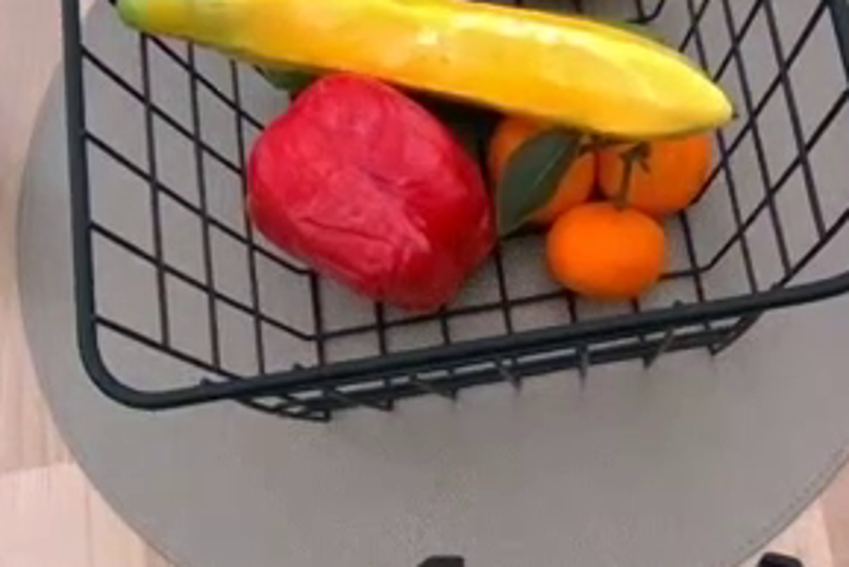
- Which way, rightward or leftward in the camera's view, must the red pepper at 368,198 be slid to knock into the banana?
- Rightward
- To set a sponge in the same half of the image as the banana, should the robot put it in the right or left half?
- Right
- If you slide a card upward over the picture from the bottom, which of the red pepper at 368,198 or the banana disappears later?
- The banana
